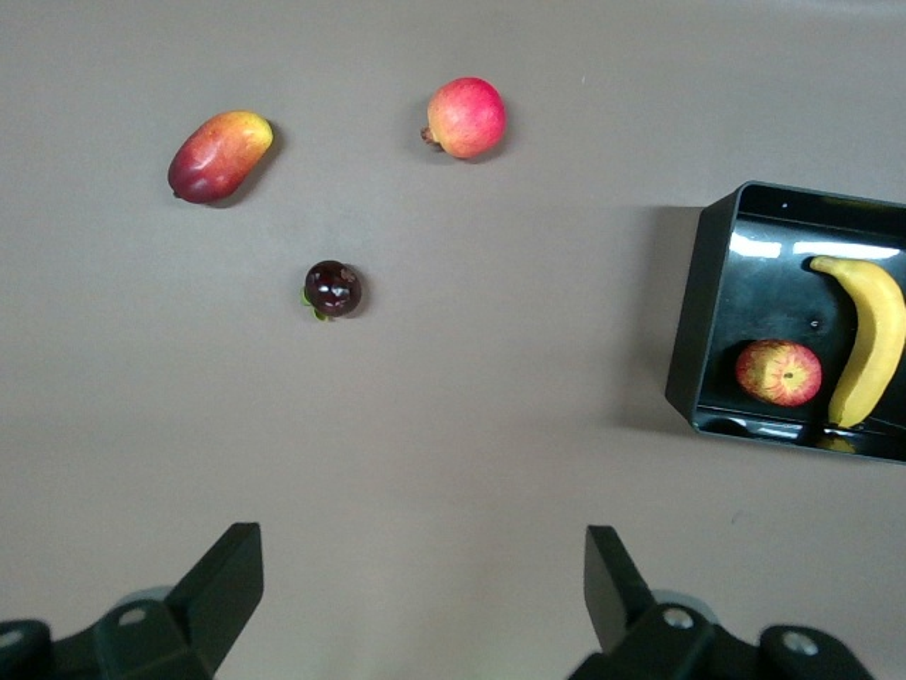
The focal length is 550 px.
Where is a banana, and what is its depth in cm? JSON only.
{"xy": [872, 361], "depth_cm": 58.0}
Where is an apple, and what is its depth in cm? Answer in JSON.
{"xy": [779, 371], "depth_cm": 55.7}
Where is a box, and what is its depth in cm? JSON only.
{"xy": [753, 289], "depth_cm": 61.4}
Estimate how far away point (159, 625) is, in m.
0.101
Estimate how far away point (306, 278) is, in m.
0.577
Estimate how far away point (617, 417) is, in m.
0.633
